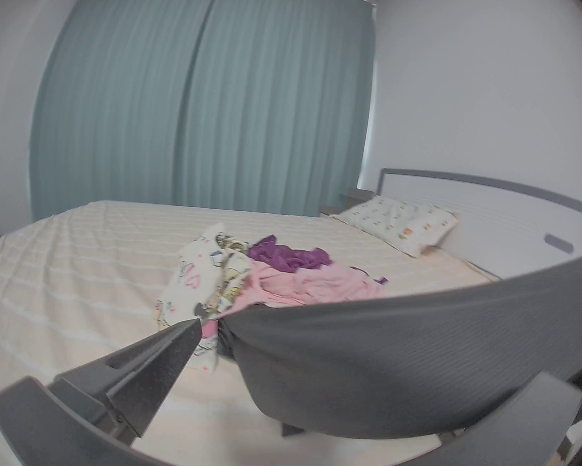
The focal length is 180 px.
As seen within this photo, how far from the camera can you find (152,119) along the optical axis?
3.348 feet

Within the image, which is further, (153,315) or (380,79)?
(380,79)

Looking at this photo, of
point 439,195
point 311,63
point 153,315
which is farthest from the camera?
point 311,63

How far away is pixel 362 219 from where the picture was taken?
110.4 centimetres

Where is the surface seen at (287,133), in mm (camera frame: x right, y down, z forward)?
(-23, -797, 1373)

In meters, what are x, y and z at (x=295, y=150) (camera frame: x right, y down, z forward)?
(0.039, -0.685, 1.455)

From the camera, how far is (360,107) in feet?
4.841

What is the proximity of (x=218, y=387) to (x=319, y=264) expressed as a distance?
1.009ft

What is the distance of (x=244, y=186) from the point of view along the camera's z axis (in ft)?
4.629

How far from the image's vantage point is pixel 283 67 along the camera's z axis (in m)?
1.186

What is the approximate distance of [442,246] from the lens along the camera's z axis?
0.868m

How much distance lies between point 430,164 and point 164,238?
1441mm

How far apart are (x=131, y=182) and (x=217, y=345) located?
154.1 centimetres

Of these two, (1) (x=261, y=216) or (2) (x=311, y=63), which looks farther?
(2) (x=311, y=63)

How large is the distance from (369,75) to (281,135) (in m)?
1.127

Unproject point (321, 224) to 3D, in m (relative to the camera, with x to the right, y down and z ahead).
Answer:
(0.179, -0.048, 1.079)

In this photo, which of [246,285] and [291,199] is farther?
[291,199]

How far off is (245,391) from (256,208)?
55.25 inches

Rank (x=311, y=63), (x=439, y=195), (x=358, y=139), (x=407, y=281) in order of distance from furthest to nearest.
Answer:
1. (x=358, y=139)
2. (x=311, y=63)
3. (x=439, y=195)
4. (x=407, y=281)

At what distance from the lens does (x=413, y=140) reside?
1.078 meters

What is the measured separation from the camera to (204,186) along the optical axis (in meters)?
1.313

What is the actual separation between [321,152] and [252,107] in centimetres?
69.1

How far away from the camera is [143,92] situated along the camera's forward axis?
92.8 cm
